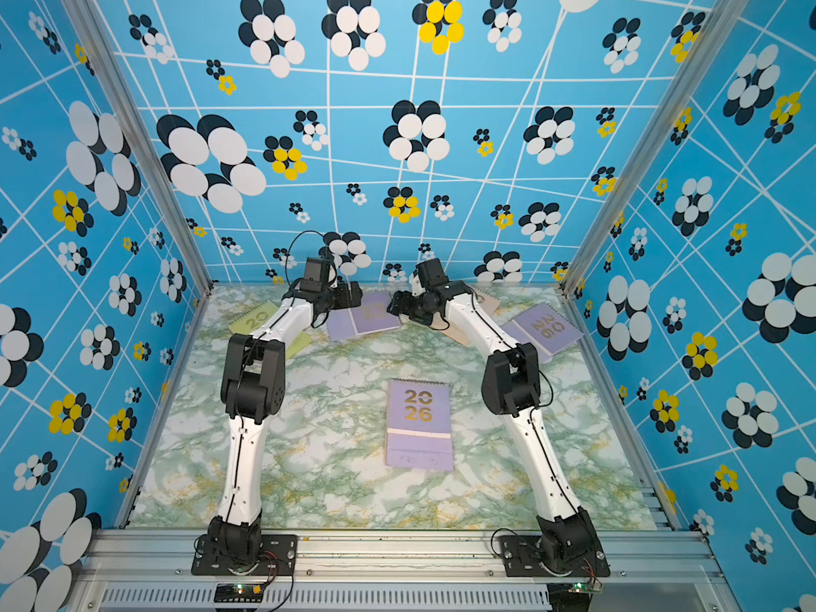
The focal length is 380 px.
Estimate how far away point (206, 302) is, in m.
1.231
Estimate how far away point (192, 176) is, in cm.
97.4
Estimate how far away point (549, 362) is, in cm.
104.3
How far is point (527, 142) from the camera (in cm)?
91.7
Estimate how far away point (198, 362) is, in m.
1.044
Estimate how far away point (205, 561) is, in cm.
74.3
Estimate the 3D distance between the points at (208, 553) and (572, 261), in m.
1.236
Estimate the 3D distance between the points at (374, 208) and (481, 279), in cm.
44.5
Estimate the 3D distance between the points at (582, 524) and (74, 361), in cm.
97.7
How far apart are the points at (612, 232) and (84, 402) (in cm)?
134.3
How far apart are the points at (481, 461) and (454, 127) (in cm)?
78.2
